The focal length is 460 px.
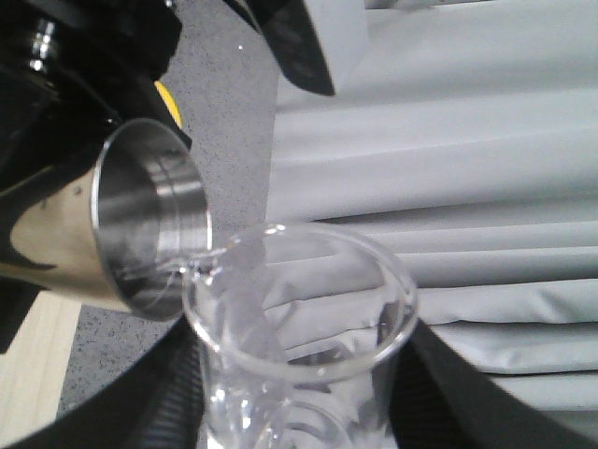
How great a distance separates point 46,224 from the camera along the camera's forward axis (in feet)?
0.29

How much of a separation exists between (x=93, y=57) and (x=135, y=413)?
0.09 metres

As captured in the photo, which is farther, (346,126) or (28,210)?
(346,126)

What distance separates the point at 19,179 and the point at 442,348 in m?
0.11

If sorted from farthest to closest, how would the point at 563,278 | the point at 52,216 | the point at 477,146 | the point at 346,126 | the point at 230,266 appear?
the point at 346,126, the point at 477,146, the point at 563,278, the point at 230,266, the point at 52,216

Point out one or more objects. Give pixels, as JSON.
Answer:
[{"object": "beaker", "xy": [300, 346]}]

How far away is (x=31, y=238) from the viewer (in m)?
0.09

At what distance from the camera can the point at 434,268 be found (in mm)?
547

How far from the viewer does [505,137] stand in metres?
0.60

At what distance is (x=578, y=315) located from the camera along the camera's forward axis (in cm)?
49.6

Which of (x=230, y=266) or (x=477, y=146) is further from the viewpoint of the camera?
(x=477, y=146)

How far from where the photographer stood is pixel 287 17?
0.12m

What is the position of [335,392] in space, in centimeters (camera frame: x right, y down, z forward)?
(0.7, 3.6, 9.4)

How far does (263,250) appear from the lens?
0.391ft

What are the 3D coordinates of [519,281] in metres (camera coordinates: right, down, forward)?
(0.245, 0.075, 0.521)

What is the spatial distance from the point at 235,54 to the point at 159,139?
0.51 m

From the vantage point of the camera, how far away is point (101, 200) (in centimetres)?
10.9

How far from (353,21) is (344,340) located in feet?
0.29
